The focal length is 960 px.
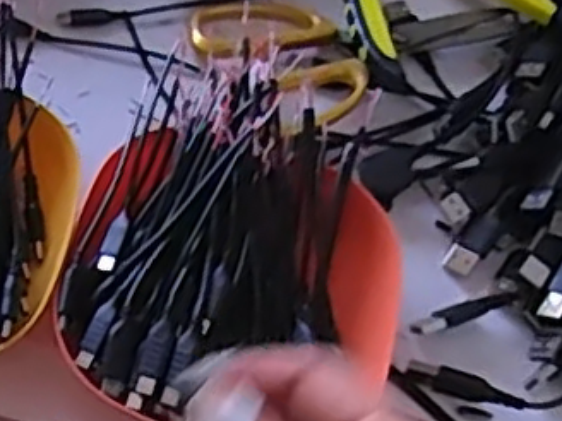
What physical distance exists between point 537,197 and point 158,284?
194 millimetres

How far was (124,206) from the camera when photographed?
412 millimetres

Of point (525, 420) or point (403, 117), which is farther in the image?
point (403, 117)

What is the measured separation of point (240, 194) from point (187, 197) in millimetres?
22

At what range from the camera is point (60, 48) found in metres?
0.480

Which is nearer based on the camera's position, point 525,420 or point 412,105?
point 525,420

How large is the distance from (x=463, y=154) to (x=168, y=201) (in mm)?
162

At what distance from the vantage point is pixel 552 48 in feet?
1.759

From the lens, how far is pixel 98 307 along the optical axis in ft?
1.272

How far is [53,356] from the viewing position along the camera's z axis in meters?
0.385

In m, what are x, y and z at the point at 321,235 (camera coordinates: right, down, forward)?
(0.015, 0.011, 0.433)

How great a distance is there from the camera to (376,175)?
487mm

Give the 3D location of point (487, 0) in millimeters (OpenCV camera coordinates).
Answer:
(107, -115, 565)

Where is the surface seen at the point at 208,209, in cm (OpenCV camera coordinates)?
(-3.1, 0.0, 40.6)

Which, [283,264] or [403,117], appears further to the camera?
[403,117]

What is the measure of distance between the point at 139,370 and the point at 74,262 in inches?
2.13

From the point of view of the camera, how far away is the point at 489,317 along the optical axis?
1.548 ft

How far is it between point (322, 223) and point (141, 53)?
13.9 cm

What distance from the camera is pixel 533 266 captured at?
1.560 ft

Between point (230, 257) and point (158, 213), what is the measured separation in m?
0.036

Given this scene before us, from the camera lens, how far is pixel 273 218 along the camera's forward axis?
1.375 ft
